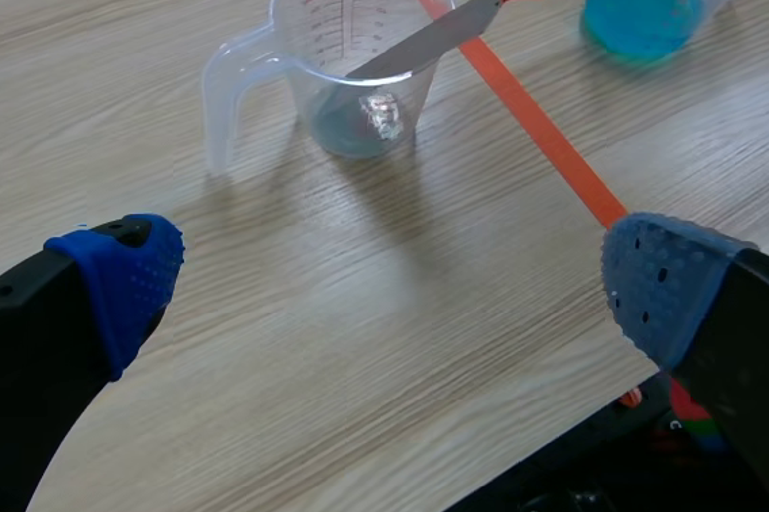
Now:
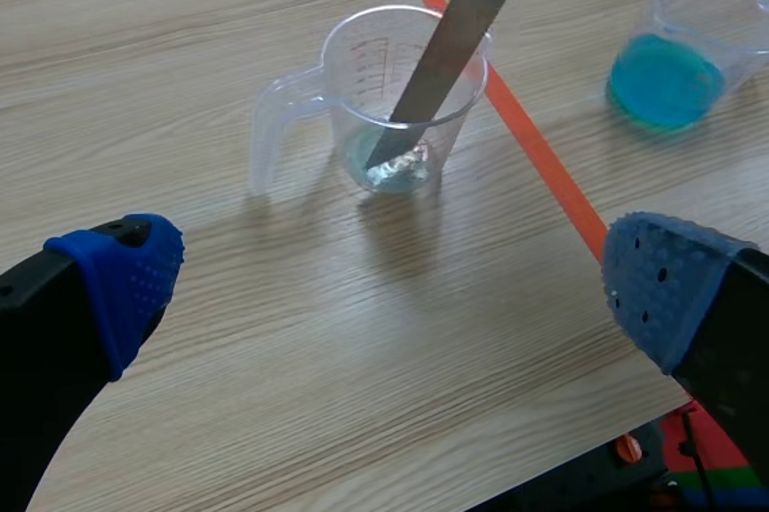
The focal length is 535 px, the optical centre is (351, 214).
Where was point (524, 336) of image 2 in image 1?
[519, 298]
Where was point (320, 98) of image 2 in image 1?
[274, 59]
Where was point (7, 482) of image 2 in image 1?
on the gripper
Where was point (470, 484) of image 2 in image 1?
[477, 461]
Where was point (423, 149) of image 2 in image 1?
[393, 107]
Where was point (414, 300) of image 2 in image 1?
[399, 271]
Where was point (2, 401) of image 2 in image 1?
on the gripper
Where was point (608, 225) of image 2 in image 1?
[595, 170]
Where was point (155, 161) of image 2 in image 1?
[99, 150]
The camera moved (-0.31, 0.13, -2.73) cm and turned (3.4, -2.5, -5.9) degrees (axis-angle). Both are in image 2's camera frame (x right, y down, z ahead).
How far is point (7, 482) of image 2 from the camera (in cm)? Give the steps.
Same point in image 1: it moves with the camera, so can't triangulate
Depth ≈ 7.0 cm
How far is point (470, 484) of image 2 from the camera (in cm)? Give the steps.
Same point in image 1: (477, 461)
Lens distortion: small
Without the rotation = (477, 461) rotated by (-3.4, 2.5, 5.9) degrees = (477, 517)
Disparity in y = 517 − 484 = 33 px
Pixels from centre = 517 − 214 = 303 px
Depth = (focal length × move down − pixels from centre × move ahead) ÷ disparity = (535 × 0.13 − 303 × (-2.73)) ÷ 33 = (69.55 − (-827.19)) ÷ 33 = 896.74 ÷ 33 = 27.2 cm
